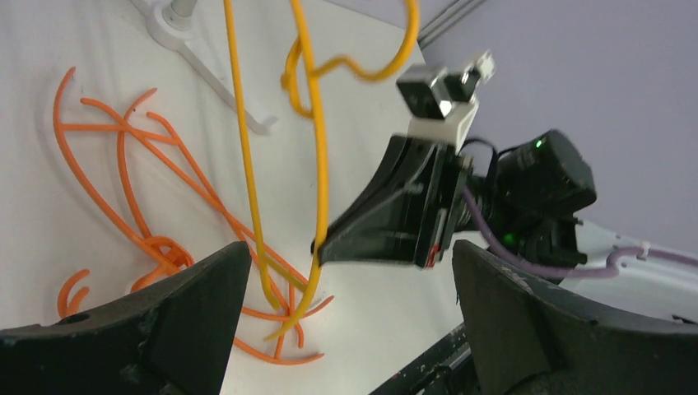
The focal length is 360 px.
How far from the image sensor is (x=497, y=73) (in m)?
0.873

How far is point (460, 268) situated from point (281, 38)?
1.919 feet

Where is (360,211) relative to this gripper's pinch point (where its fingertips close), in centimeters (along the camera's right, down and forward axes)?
(0.6, -0.8, 12.1)

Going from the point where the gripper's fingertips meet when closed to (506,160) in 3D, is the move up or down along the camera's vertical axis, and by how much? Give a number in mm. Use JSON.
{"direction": "up", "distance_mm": 52}

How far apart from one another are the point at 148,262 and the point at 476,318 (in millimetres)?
354

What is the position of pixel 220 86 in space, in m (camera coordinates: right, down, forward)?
(-0.181, -0.150, 0.477)

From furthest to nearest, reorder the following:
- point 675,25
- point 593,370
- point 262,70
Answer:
point 675,25, point 262,70, point 593,370

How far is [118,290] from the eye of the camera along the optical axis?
339 mm

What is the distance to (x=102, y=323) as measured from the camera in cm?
6.6

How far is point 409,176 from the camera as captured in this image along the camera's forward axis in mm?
270

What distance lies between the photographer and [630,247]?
346 mm

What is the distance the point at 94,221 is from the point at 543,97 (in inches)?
34.10

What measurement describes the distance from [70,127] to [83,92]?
59mm

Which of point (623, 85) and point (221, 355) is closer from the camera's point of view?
point (221, 355)

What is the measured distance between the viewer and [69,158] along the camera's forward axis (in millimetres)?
330

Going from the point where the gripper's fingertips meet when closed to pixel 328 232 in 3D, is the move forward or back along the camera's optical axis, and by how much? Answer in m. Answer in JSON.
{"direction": "forward", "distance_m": 0.114}

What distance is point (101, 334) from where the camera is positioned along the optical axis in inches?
2.40

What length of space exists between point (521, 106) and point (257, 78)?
0.625 metres

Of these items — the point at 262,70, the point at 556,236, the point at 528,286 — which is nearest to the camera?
the point at 528,286

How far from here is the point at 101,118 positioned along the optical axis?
0.379 metres

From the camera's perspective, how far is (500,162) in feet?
1.045

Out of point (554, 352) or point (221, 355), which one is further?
point (221, 355)

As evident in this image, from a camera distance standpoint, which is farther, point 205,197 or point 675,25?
point 675,25

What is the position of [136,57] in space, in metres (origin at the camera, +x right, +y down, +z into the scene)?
(-0.264, -0.171, 0.426)

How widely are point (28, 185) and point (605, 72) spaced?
940 millimetres

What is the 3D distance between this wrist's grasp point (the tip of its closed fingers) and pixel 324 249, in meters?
0.109

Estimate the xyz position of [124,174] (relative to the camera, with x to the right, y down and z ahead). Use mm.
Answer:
(-239, -25, 367)
